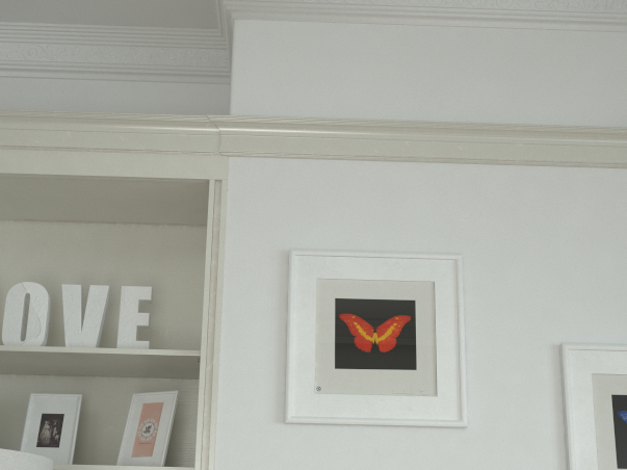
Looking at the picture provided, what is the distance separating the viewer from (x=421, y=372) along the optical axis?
2522 millimetres

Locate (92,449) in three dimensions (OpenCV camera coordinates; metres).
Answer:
(-0.68, 0.66, 2.79)

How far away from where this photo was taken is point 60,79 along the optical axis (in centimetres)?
326

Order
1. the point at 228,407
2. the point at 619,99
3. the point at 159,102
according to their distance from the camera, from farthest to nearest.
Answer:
the point at 159,102, the point at 619,99, the point at 228,407

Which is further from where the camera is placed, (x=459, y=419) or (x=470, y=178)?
(x=470, y=178)

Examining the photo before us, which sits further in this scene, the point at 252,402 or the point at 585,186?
the point at 585,186

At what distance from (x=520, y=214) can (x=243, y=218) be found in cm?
81

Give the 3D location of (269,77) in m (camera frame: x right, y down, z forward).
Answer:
(-0.13, -0.48, 2.84)

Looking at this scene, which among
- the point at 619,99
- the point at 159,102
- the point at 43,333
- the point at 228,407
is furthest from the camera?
the point at 159,102

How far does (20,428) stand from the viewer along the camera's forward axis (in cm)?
281

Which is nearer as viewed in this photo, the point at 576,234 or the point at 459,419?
the point at 459,419

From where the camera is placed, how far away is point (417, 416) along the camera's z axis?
8.14ft

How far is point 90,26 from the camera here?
10.6ft

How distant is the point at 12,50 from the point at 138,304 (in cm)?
114

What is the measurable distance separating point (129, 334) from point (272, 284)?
449 mm

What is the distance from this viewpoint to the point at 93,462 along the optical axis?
2780 mm

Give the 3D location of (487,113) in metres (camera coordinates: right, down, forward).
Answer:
(0.52, -0.36, 2.83)

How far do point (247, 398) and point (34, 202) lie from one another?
975 millimetres

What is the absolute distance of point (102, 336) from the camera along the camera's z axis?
2.92 m

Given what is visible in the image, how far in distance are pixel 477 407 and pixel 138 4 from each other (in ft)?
5.67

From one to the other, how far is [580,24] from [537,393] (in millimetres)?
1184

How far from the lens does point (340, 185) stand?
8.94ft

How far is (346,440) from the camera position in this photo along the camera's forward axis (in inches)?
97.1
